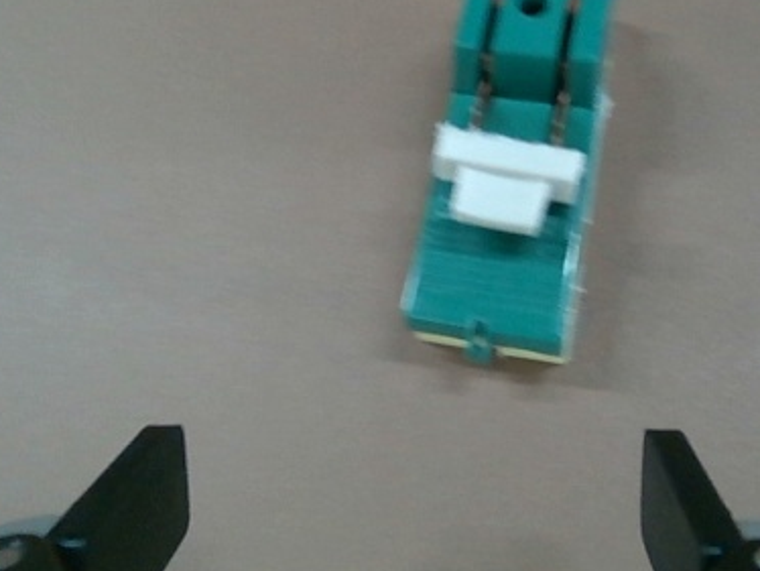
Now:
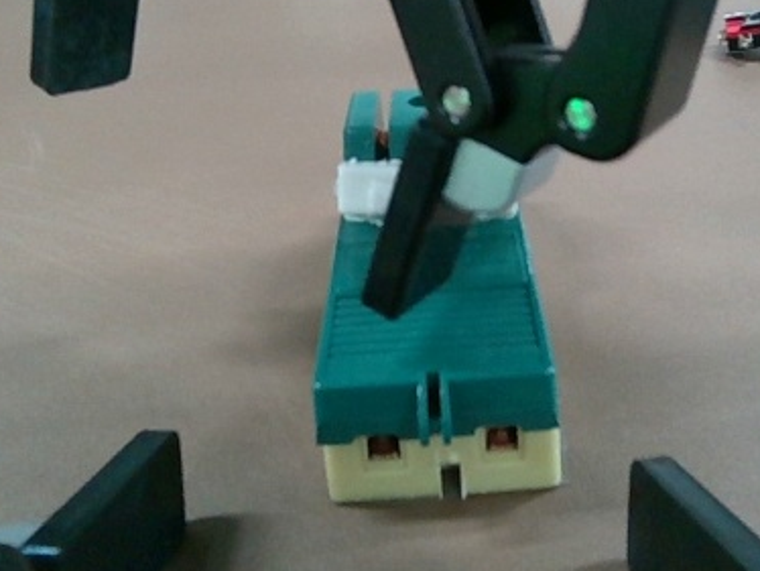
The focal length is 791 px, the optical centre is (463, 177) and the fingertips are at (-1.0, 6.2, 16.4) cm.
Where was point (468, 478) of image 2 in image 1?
[503, 353]
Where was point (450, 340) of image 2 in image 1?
[498, 290]
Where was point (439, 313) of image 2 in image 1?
[499, 256]
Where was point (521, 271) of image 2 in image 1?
[568, 228]
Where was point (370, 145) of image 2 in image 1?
[475, 74]
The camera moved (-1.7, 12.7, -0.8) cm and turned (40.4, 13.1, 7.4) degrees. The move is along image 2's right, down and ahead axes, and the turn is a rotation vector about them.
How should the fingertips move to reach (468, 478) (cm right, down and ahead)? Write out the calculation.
Same point in image 1: (503, 353)
Lens distortion: small
With the camera's turn undone = (503, 353) rotated by (-40.4, -13.1, -7.4) degrees = (370, 1239)
Parallax in y = 1239 - 478 = 761 px
Pixels from centre = 1239 - 177 = 1062 px
Depth = (focal length * move down - pixels from centre * move ahead) / parallax = (791 * 12.7 - 1062 * (-0.8)) / 761 = (10045.7 - (-849.6)) / 761 = 10895.3 / 761 = 14.3 cm
Right of the camera = (x - centre x) * depth / focal length = (468 - 463) * 14.3 / 791 = 0.1 cm
Down from the camera = (y - centre y) * depth / focal length = (478 - 177) * 14.3 / 791 = 5.4 cm
From the fingertips = (right, down, depth) - fingertips = (0.1, 5.4, 14.3) - (-1.0, 6.2, 16.4) = (1.1, -0.8, -2.1) cm
If I closed now, would that point be between the fingertips? yes
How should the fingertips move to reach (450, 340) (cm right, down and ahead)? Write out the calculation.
Same point in image 1: (498, 290)
Lens distortion: small
With the camera's turn undone = (498, 290) rotated by (-40.4, -13.1, -7.4) degrees = (351, 1089)
Parallax in y = 1089 - 340 = 749 px
Pixels from centre = 1089 - 177 = 912 px
Depth = (focal length * move down - pixels from centre * move ahead) / parallax = (791 * 12.7 - 912 * (-0.8)) / 749 = (10045.7 - (-729.6)) / 749 = 10775.3 / 749 = 14.4 cm
Right of the camera = (x - centre x) * depth / focal length = (450 - 463) * 14.4 / 791 = -0.2 cm
Down from the camera = (y - centre y) * depth / focal length = (340 - 177) * 14.4 / 791 = 3.0 cm
From the fingertips = (right, down, depth) - fingertips = (-0.2, 3.0, 14.4) - (-1.0, 6.2, 16.4) = (0.8, -3.2, -2.0) cm
If I closed now, would that point be between the fingertips? no
